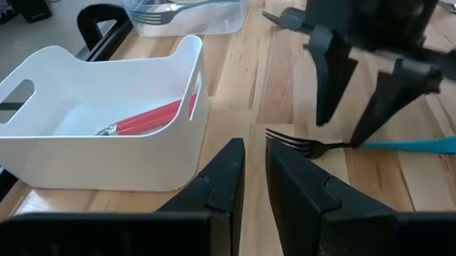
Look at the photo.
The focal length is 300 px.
(1) need to line the fingers up with the white bin near x=45, y=147, which way, left or right? Tell me briefly.
Solution: Should be left.
(2) how far ahead of the gripper tips is the white bin near x=45, y=147 along its axis
Tell me briefly.
Solution: About 0.104 metres along the axis.
(3) Teleop check — nudging the hand 0.06 metres forward, would it still be short of the fork near x=453, y=144? True or false?
Solution: True
(4) In the left-right direction, how far is the fork near x=453, y=144 from the fingers? Tell me briefly.
Solution: Something like 0.182 metres to the right.
